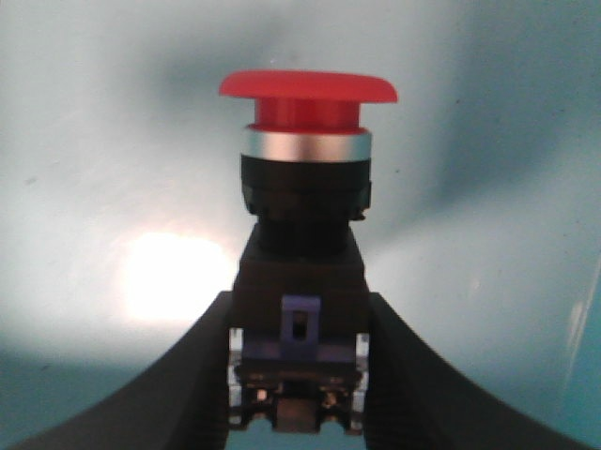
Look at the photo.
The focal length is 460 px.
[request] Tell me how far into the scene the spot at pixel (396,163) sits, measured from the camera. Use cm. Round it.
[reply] 15 cm
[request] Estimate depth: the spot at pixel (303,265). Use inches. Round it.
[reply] 4 in
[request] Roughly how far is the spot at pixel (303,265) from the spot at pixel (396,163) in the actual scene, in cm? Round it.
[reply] 7 cm
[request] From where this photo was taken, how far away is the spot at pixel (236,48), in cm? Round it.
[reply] 14 cm
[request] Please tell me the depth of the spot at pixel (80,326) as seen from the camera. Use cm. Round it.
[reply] 16 cm
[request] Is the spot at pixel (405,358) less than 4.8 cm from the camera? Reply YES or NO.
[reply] NO
